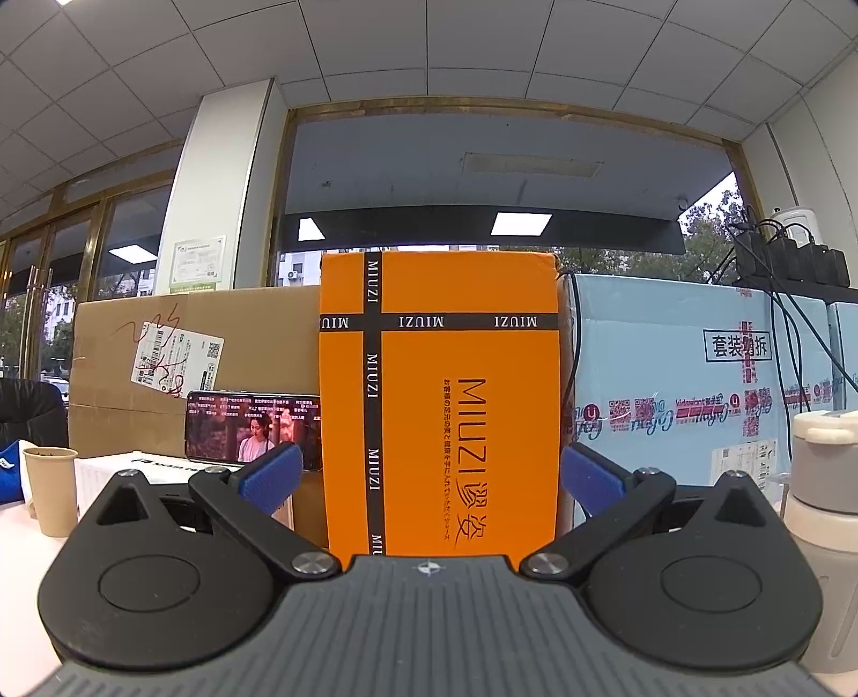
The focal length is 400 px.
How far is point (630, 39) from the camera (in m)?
1.494
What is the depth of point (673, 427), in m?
0.360
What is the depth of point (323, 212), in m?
3.822
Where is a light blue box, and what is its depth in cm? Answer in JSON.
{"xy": [677, 385], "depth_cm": 36.7}
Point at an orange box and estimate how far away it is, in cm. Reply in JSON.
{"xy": [439, 349], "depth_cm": 33.5}
